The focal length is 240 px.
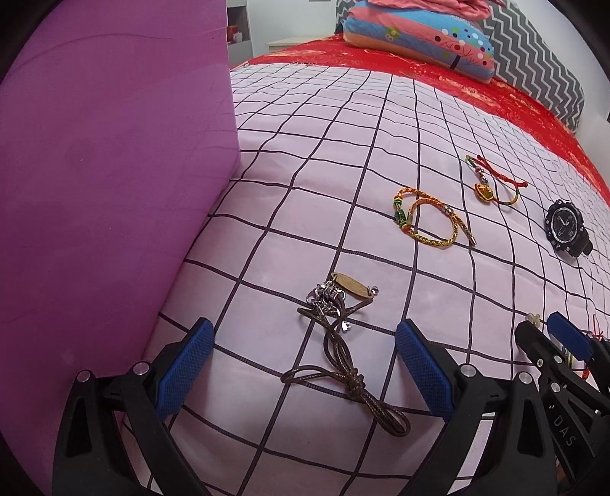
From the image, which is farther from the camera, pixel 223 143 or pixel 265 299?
pixel 223 143

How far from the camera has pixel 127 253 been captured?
0.084 m

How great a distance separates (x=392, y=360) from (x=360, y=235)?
0.076m

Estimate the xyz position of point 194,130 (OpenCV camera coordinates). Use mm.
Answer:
(-62, -70, 107)

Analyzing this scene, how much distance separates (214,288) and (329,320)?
0.067 metres

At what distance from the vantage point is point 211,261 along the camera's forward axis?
13.4 cm

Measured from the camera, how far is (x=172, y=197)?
109mm

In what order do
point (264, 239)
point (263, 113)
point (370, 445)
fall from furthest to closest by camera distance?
1. point (263, 113)
2. point (264, 239)
3. point (370, 445)

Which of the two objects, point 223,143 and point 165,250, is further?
point 223,143

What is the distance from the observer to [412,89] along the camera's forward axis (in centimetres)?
31.6

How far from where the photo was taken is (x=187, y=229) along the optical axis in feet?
0.432

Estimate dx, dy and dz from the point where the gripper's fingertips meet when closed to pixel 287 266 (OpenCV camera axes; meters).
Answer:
(-0.010, -0.028, 0.001)

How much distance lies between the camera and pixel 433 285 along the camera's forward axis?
0.410 feet

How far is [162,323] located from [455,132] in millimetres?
370

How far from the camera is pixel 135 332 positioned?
9.6cm

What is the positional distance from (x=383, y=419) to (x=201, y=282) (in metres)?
0.122

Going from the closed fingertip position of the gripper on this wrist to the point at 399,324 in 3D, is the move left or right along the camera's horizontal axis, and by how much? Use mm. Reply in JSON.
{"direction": "right", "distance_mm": 47}

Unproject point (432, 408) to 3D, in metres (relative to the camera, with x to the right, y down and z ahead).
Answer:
(0.047, 0.057, 0.063)

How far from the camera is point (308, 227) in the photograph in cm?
14.6

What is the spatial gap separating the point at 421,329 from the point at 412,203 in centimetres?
9.3

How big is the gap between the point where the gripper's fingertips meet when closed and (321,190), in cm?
8.8

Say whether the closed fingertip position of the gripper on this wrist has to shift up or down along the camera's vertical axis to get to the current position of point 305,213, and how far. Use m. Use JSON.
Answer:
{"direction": "up", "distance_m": 0.062}

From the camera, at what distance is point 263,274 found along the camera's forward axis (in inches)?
5.09

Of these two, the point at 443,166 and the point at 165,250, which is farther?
the point at 443,166

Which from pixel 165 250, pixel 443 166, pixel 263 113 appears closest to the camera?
pixel 165 250

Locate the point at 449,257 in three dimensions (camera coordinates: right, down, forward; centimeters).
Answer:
(9.7, 0.2, 13.5)

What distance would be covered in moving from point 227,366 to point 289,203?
0.109 m
